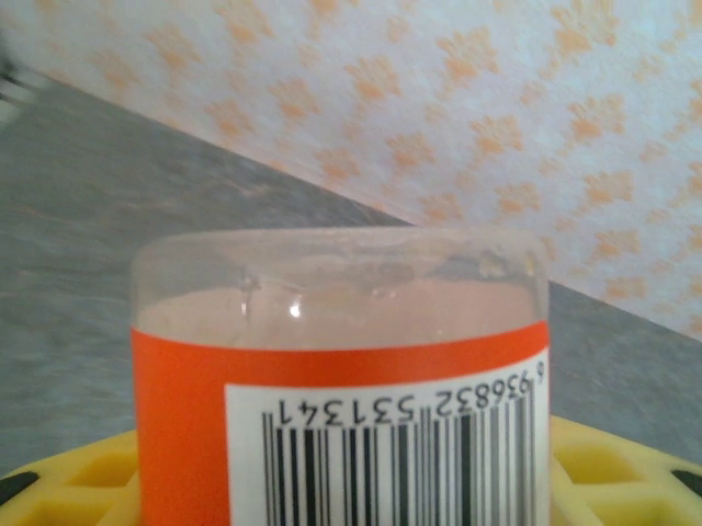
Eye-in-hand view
Which is farther away in this picture, the spot at [624, 133] or the spot at [103, 57]?

the spot at [103, 57]

Given the spot at [199, 324] and the spot at [612, 286], return the one farther from the camera.

the spot at [612, 286]

which of the spot at [625, 416] and the spot at [74, 271] does the camera see from farther away

the spot at [625, 416]

